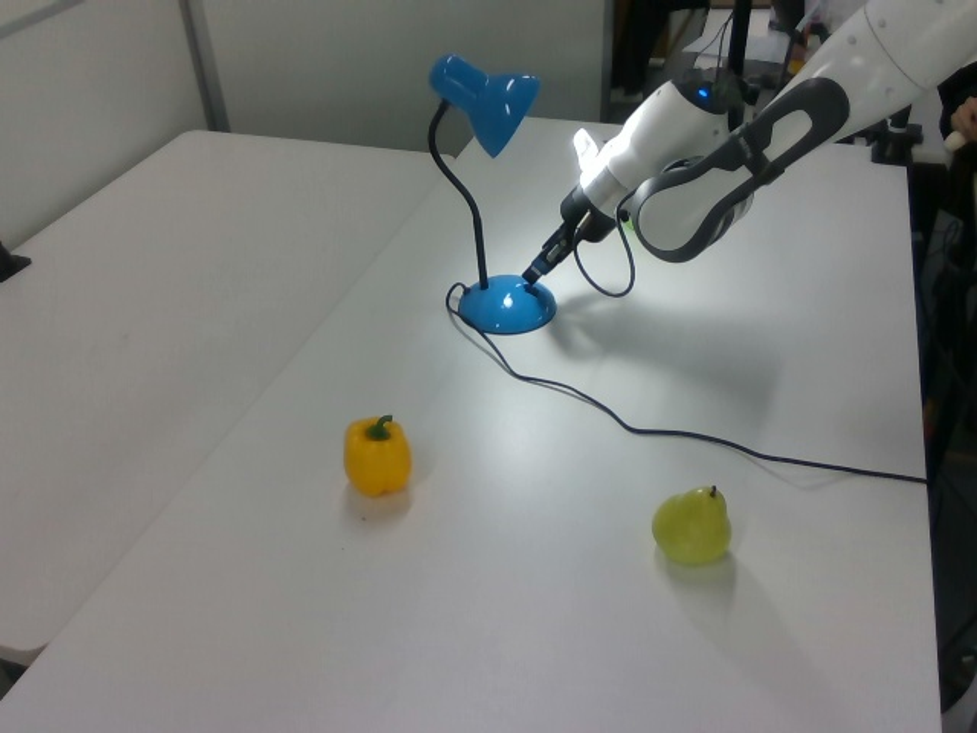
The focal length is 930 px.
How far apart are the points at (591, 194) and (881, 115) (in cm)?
34.3
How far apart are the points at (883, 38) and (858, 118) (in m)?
0.076
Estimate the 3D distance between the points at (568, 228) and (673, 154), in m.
0.173
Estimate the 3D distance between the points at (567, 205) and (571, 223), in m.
0.024
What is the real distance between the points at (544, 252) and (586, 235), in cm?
5.9
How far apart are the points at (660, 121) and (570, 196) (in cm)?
16.9
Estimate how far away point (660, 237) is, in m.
1.020
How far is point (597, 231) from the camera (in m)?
1.182
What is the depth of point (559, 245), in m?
1.206
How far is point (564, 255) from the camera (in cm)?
123.9
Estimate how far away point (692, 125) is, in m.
1.048
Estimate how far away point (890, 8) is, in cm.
88.5
